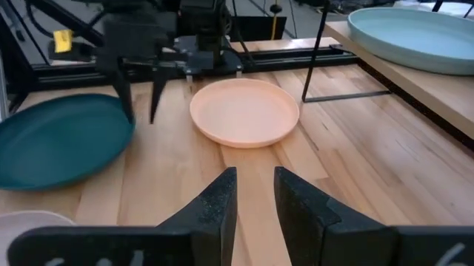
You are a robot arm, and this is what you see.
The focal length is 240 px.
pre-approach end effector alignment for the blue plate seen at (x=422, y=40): Right by 9.3 inches, then up by 2.5 inches
